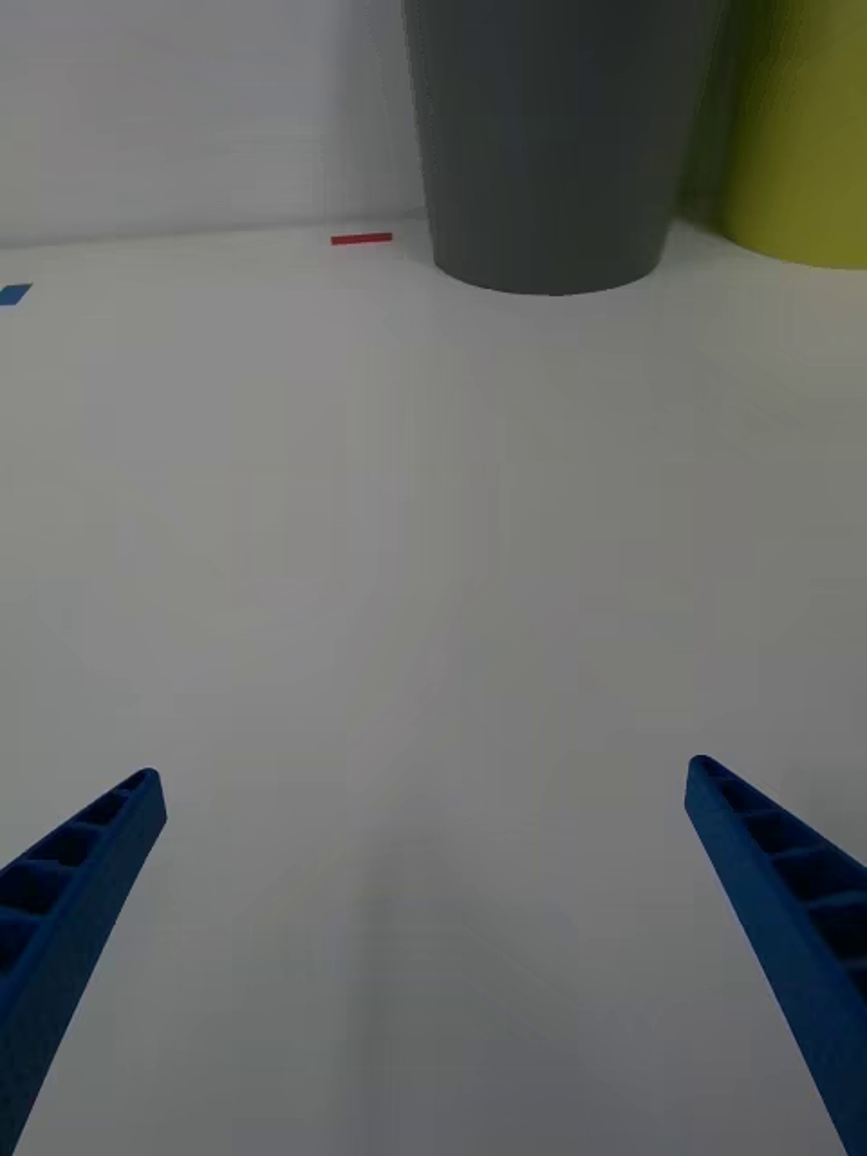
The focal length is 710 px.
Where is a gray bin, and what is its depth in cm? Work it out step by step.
Location: (533, 147)
Opposite edges: (421, 147), (685, 147)
Size in pixels = 685 − 421 = 264 px
Real size ≈ 15.9 cm
Depth = focal length × real size / size in pixels = 710 × 15.9 / 264 = 42.8 cm
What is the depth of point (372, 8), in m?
0.497
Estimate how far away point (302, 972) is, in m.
0.164
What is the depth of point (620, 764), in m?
0.201
